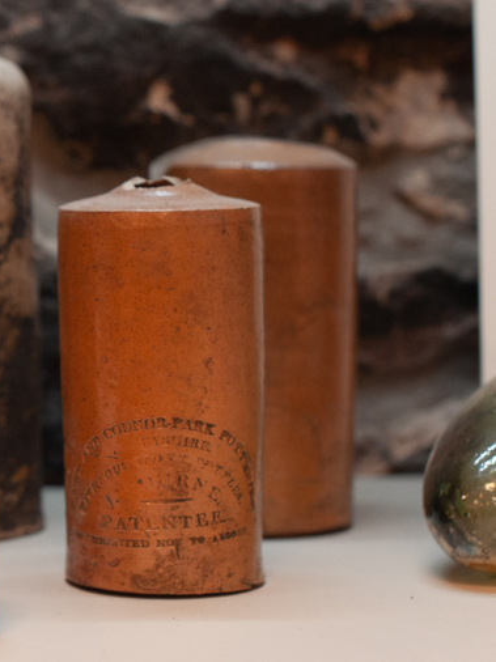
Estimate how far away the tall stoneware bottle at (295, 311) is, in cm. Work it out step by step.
Edges: (265, 138), (265, 535)
Actual size ≈ 15.6 cm
Apparent size = 535 - 138 = 397 px
Focal length ≈ 2780 px
Distance = focal length * actual size / apparent size = 2780 * 15.6 / 397 = 109.2 cm
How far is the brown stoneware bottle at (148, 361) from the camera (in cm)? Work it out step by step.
Edges: (161, 177), (161, 594)
Actual size ≈ 14.7 cm
Apparent size = 594 - 177 = 417 px
Distance = focal length * actual size / apparent size = 2780 * 14.7 / 417 = 98.0 cm
